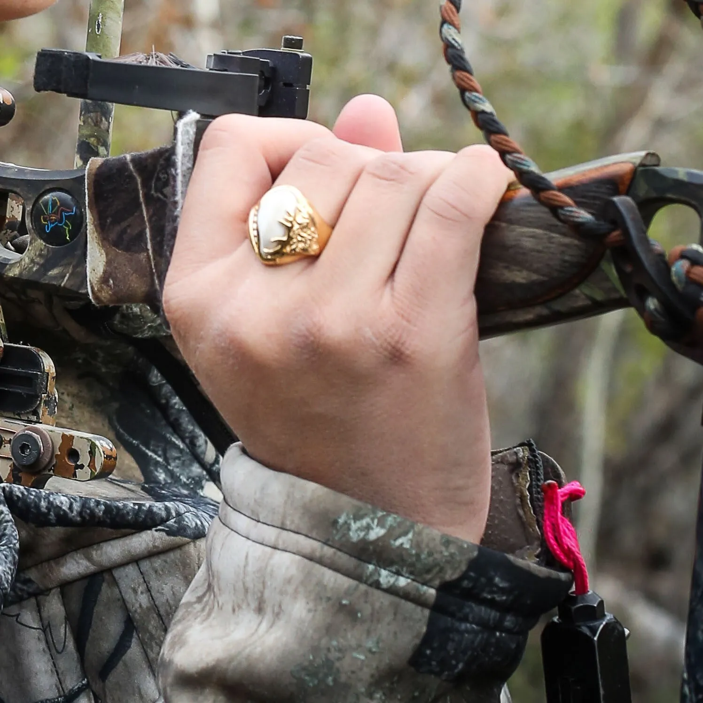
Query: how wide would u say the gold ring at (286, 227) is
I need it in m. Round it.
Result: About 0.02 m.
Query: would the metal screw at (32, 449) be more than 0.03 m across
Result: No.
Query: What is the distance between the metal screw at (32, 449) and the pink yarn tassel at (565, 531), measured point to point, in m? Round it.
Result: About 0.16 m.
